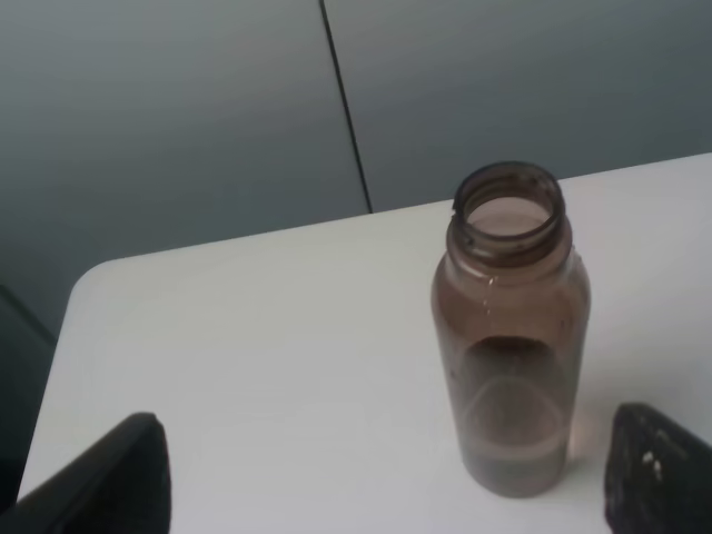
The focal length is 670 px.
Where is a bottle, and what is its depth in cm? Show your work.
Location: (512, 356)
Endpoints: (432, 317), (584, 340)
Size in the image = sqrt((584 - 432)^2 + (340 - 317)^2) = 154 px
Physical size ≈ 6.3 cm
Depth = focal length * physical size / size in the image = 670 * 6.3 / 154 = 27.4 cm
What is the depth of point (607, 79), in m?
0.615
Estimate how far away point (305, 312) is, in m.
0.493
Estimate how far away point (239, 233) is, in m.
0.721
